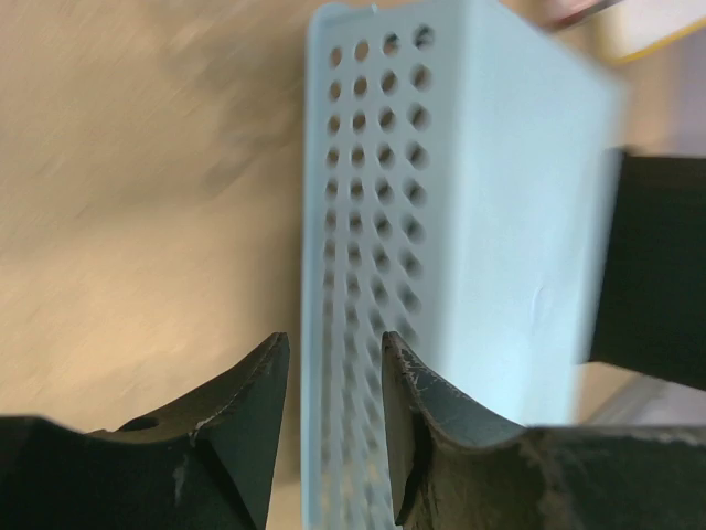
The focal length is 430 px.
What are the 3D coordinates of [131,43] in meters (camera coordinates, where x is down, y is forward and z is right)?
(-0.103, 0.194, -0.104)

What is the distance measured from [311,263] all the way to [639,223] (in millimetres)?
298

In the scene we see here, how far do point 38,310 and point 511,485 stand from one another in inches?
8.58

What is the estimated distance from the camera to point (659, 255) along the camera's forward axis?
35.4cm

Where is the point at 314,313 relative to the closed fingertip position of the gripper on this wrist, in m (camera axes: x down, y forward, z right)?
(-0.001, 0.082, -0.015)

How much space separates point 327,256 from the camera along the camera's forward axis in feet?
0.720

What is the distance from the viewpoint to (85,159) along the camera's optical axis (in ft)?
0.626

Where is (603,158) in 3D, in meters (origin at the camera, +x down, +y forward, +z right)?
(-0.073, 0.280, 0.162)

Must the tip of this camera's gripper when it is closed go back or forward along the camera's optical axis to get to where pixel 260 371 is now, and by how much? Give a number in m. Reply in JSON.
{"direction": "back", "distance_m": 0.045}

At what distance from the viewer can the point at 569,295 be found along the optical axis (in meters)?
0.281

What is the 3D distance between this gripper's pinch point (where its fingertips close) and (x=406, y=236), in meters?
0.060

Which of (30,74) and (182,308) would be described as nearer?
(30,74)

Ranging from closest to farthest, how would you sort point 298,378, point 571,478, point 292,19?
point 571,478
point 292,19
point 298,378

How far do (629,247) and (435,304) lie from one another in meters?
0.275

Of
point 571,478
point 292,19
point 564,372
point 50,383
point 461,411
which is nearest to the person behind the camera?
point 571,478

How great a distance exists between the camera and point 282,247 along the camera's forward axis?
10.11 inches

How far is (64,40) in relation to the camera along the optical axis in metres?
0.180

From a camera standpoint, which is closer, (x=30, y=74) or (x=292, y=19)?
(x=30, y=74)

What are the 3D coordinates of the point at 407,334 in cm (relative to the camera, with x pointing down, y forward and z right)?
(2.9, 19.0, 2.2)

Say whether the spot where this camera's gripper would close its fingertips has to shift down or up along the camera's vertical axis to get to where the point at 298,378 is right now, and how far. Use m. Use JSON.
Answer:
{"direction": "down", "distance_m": 0.045}

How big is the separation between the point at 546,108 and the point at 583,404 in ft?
1.489

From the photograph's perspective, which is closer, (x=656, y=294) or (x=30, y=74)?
(x=30, y=74)

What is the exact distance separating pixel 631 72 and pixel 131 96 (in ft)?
1.682

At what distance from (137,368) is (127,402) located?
1.8cm

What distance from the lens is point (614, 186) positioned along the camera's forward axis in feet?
1.243

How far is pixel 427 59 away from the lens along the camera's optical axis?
167mm

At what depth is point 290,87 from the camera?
0.243 m
